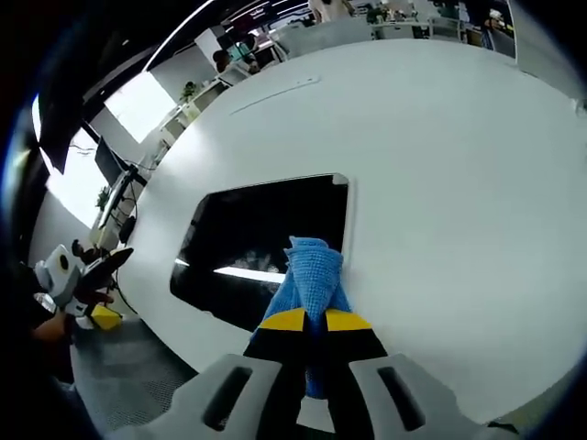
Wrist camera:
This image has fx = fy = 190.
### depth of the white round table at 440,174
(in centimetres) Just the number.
14.5

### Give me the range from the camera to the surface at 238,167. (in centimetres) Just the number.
28.3

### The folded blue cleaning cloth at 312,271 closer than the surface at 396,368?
no

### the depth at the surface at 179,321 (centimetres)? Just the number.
17.9

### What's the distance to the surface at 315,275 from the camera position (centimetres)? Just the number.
10.2

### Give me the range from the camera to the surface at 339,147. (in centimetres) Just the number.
21.5

